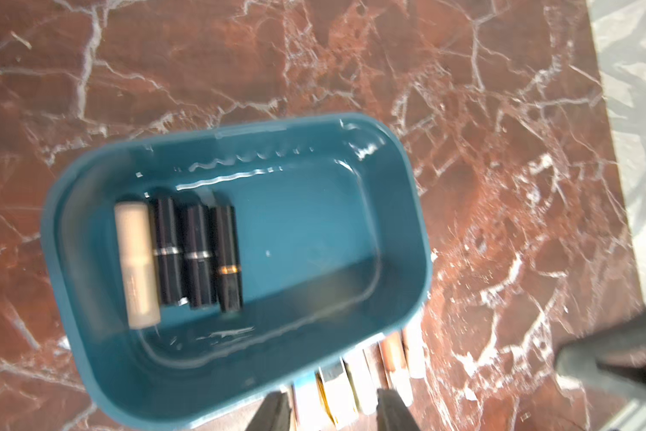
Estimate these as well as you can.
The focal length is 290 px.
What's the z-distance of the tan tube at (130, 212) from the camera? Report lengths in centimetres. roughly 20.5cm
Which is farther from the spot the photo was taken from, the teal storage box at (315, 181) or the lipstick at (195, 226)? the teal storage box
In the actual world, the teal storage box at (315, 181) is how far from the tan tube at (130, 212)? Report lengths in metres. roughly 0.150m
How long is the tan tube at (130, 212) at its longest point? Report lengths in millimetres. roughly 85mm
